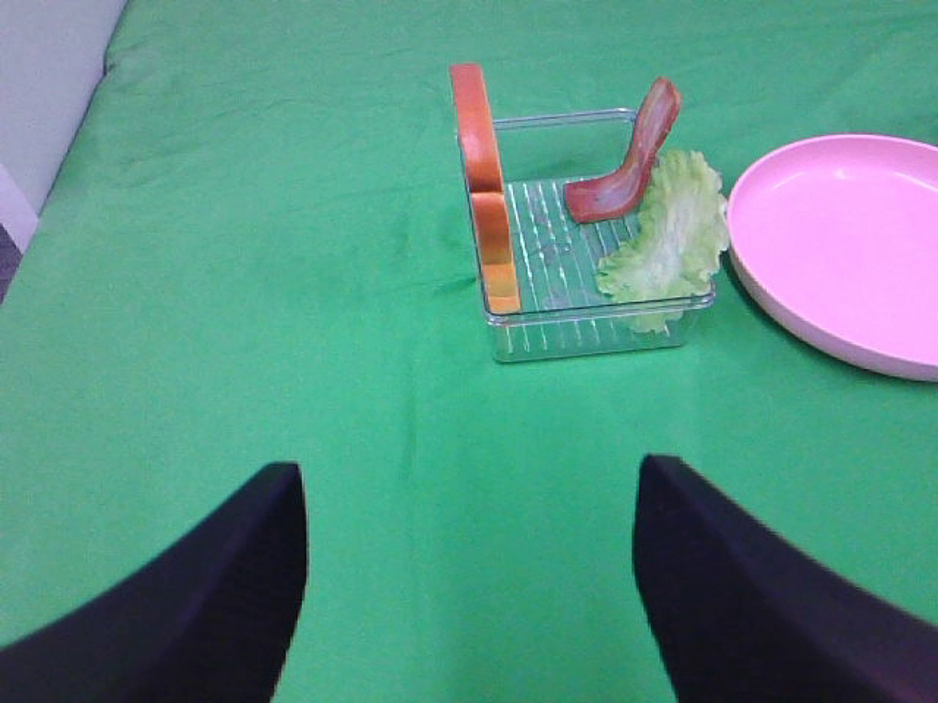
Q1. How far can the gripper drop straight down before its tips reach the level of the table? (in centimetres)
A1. I'd estimate 24 centimetres.

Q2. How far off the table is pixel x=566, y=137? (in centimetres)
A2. It's 3 centimetres up.

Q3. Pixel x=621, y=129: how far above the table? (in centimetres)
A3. Its height is 4 centimetres.

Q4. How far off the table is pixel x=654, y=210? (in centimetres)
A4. Its height is 3 centimetres.

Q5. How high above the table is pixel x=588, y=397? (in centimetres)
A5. It's 0 centimetres up.

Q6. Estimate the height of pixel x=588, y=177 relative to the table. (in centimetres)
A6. Its height is 0 centimetres.

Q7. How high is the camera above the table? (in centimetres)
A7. The camera is at 35 centimetres.

